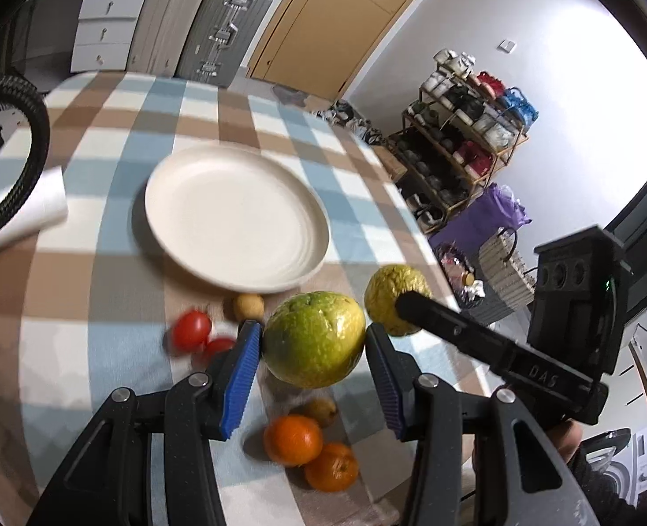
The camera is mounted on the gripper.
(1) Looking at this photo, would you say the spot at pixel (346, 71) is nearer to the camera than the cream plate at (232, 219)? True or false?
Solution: false
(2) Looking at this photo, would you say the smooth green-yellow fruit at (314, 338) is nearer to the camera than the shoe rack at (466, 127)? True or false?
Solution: true
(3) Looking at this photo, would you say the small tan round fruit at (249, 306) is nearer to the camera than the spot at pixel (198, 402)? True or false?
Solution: false
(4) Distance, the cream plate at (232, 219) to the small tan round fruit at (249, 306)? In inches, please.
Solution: approximately 4.2 in
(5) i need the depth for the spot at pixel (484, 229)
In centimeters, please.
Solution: approximately 118.7 cm
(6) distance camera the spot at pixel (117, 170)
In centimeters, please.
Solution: approximately 22.1 cm
